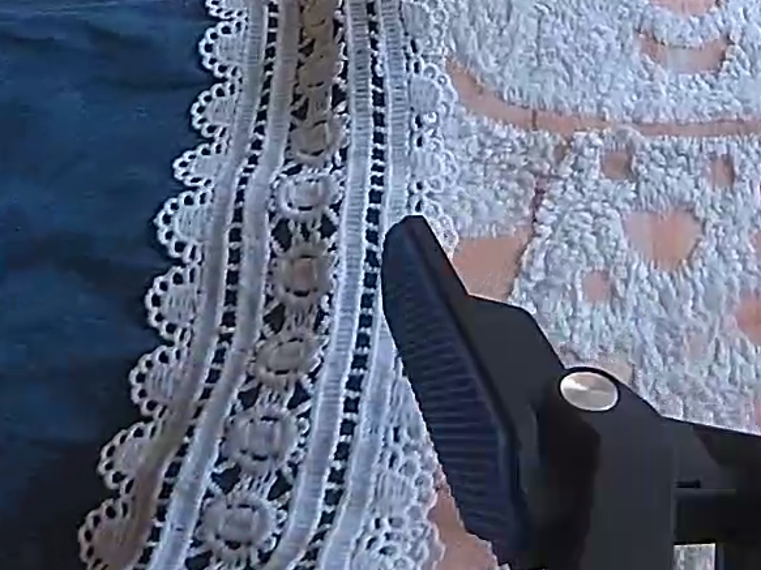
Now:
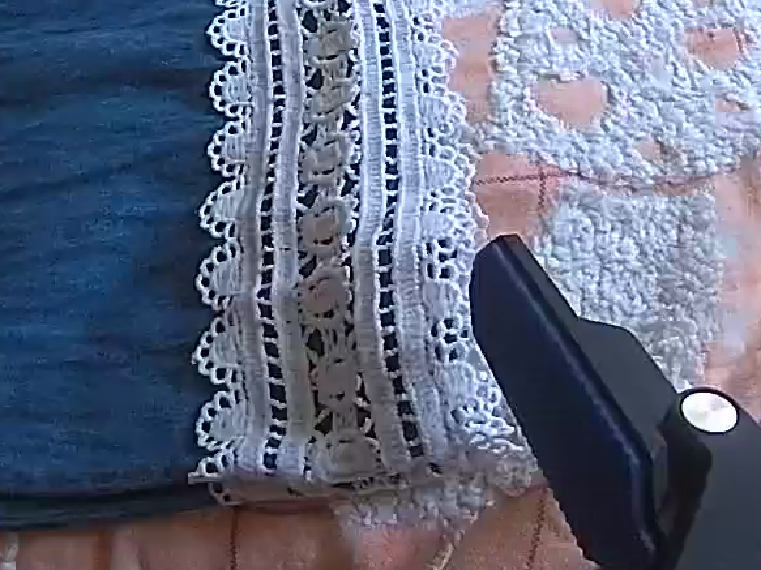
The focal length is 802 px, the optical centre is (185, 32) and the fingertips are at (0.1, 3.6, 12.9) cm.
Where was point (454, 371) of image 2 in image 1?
out of view
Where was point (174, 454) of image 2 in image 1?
out of view
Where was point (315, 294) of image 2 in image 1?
out of view
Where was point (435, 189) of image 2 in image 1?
[381, 516]
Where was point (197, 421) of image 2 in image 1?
out of view
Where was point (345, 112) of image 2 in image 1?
[298, 385]
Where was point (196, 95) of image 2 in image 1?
[129, 300]
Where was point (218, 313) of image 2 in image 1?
out of view
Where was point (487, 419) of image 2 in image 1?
out of view
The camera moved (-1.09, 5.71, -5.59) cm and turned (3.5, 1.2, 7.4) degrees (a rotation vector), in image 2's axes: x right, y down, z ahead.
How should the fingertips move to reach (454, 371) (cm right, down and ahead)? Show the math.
In image 1: out of view, so can't triangulate
Depth by eye ≈ 14.2 cm
Right of the camera ≈ 5.3 cm
Down from the camera ≈ 6.7 cm
From the fingertips = (right, down, depth) - fingertips = (5.3, 6.7, 14.2) - (0.1, 3.6, 12.9) = (5.2, 3.1, 1.3) cm
Would the fingertips close on that exact spot? no
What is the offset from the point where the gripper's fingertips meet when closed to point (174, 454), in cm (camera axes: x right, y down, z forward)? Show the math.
In image 1: out of view, so can't triangulate
Depth by eye ≈ 16.6 cm
Right of the camera ≈ -0.3 cm
Down from the camera ≈ 9.7 cm
From the fingertips = (right, down, depth) - fingertips = (-0.3, 9.7, 16.6) - (0.1, 3.6, 12.9) = (-0.4, 6.1, 3.7) cm
Would the fingertips close on that exact spot? no
